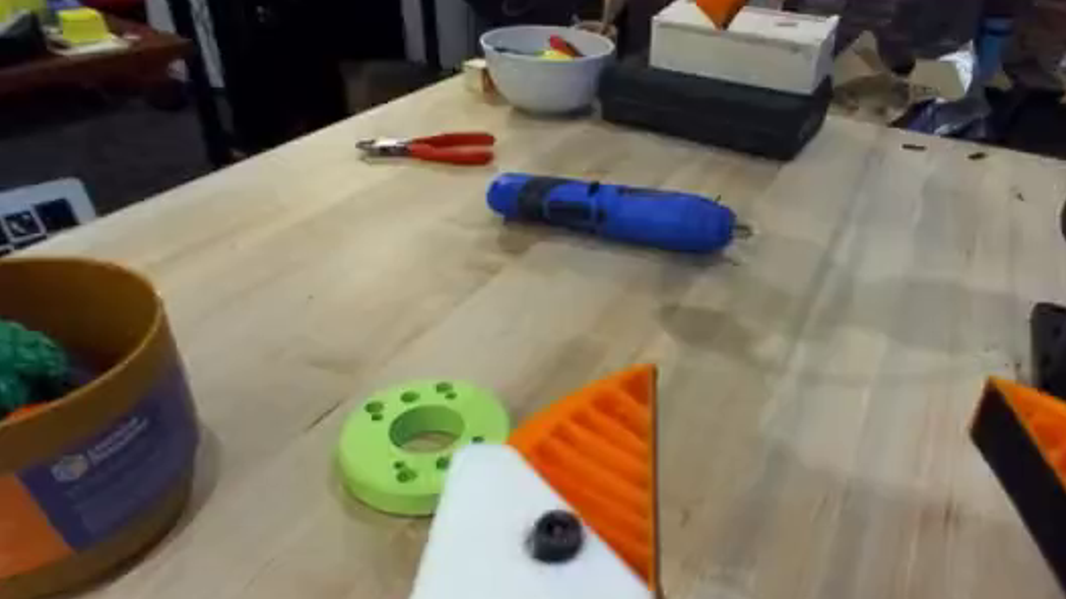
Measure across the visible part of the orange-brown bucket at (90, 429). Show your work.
Actual span ≈ 14.5 cm
Opposite edges: (99, 262), (99, 579)
Span in pixels = 579 - 262 = 317 px
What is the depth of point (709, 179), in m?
0.74
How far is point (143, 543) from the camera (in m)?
0.33
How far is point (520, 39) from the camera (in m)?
0.89
